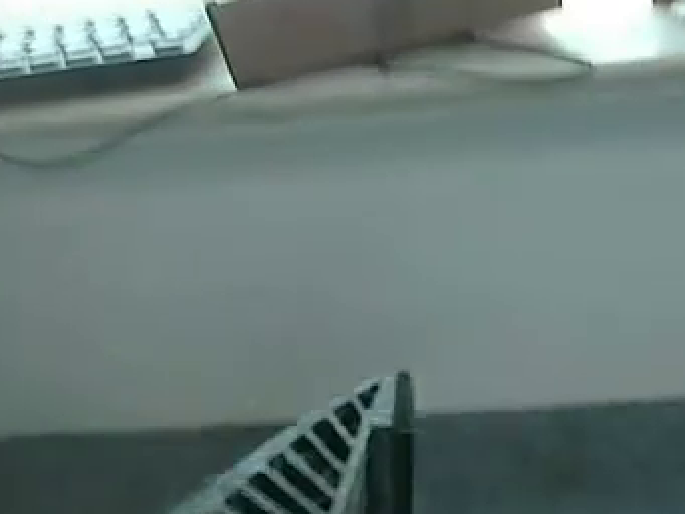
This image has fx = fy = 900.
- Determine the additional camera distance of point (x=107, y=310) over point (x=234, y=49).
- 12.8 cm
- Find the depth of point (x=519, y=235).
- 52.2 cm
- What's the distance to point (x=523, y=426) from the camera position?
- 54.8 cm
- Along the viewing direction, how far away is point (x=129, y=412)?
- 64.6 cm
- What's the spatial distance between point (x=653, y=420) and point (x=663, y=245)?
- 10.6 cm
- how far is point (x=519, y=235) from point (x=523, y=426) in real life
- 11.9 cm
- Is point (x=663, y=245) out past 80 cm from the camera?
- no
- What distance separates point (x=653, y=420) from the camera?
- 52.7 cm
